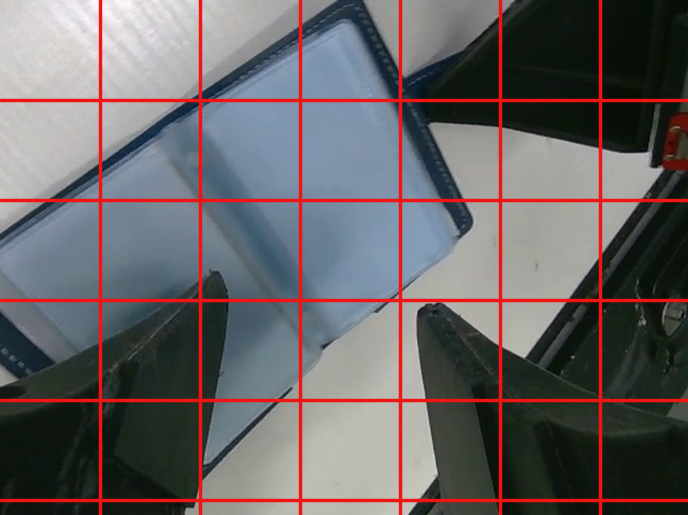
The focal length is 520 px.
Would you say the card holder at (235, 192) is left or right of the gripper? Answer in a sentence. Aligning the TCP with the card holder at (235, 192) requires a shift to the left.
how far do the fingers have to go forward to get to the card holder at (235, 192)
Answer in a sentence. For the fingertips to be even with the card holder at (235, 192), the arm must advance 0.040 m.
